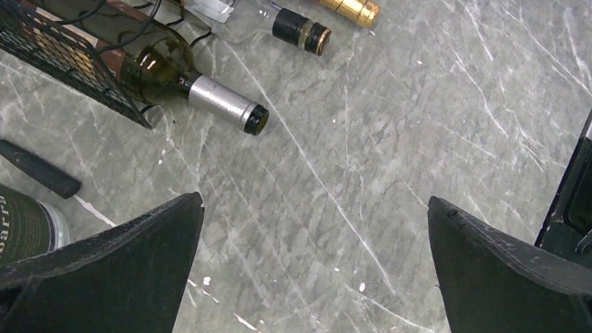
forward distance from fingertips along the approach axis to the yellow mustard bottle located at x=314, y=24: not in the image
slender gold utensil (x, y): not in view
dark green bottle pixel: x=160, y=65
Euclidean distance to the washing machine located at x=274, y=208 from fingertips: not in the image
